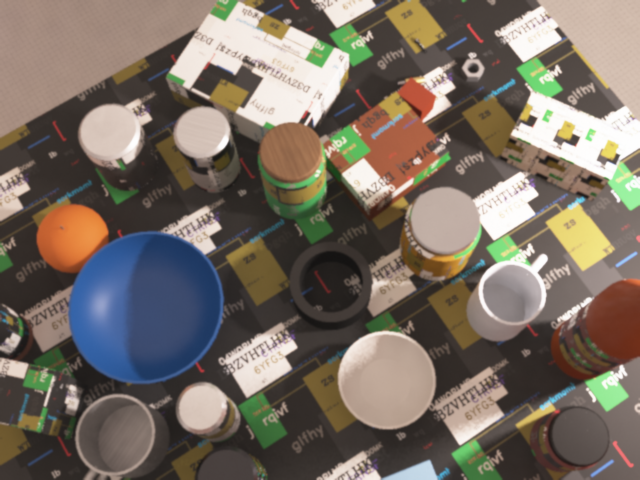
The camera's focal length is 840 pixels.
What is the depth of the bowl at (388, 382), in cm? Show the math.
Actual span ≈ 11.2 cm
Edge pixels: (352, 345), (420, 414)
Span in pixels = √((420 - 352)² + (414 - 345)²) = 97 px
Distance = focal length × actual span / span in pixels = 840 × 11.2 / 97 = 97.0 cm
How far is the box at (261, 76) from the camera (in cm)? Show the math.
Actual span ≈ 19.7 cm
Edge pixels: (190, 41), (327, 110)
Span in pixels = √((327 - 190)² + (110 - 41)²) = 153 px
Distance = focal length × actual span / span in pixels = 840 × 19.7 / 153 = 108.2 cm
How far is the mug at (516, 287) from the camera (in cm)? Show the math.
Actual span ≈ 12.1 cm
Edge pixels: (475, 330), (546, 258)
Span in pixels = √((546 - 475)² + (330 - 258)²) = 101 px
Distance = focal length × actual span / span in pixels = 840 × 12.1 / 101 = 100.6 cm
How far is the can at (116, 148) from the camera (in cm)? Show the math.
Actual span ≈ 7.0 cm
Edge pixels: (94, 163), (143, 131)
Span in pixels = √((143 - 94)² + (163 - 131)²) = 59 px
Distance = focal length × actual span / span in pixels = 840 × 7.0 / 59 = 99.7 cm
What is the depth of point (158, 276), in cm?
104.7
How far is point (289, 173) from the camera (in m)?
0.95
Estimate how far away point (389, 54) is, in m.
1.14
